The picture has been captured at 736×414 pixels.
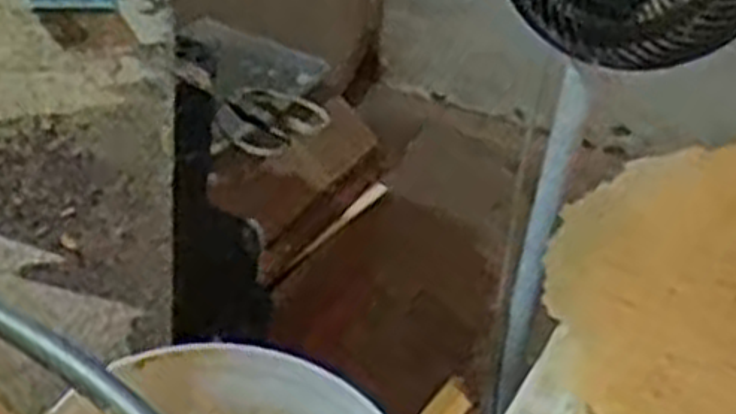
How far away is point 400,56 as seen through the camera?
108.07 inches

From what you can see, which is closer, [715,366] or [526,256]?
[715,366]

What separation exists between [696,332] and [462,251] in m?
1.01

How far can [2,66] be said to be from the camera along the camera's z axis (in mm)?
885

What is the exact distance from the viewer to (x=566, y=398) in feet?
3.01

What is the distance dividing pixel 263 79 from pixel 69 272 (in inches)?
26.89

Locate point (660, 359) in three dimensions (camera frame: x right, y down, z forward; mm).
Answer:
(240, 125, 930)

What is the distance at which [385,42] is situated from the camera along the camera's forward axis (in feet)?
9.07

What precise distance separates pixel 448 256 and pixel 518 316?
0.45m

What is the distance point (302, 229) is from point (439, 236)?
49.1cm

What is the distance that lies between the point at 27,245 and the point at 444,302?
1.07 metres

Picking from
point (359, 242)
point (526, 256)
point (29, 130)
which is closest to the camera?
point (29, 130)

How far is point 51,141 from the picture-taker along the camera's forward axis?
0.93m

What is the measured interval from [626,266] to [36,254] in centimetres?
52.2

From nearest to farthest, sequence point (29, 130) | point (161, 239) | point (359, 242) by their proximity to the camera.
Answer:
point (29, 130) → point (161, 239) → point (359, 242)

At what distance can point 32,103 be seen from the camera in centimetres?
90.4

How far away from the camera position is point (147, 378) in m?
0.92

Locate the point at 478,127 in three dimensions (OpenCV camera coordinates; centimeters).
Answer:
(27.7, -20.0, 280.8)

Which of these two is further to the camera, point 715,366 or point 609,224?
point 609,224

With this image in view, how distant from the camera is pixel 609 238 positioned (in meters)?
1.02

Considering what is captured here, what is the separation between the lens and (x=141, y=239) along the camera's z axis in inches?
39.24

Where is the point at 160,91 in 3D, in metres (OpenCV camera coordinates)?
(-0.173, -0.096, 0.923)

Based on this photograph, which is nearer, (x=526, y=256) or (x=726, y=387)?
(x=726, y=387)
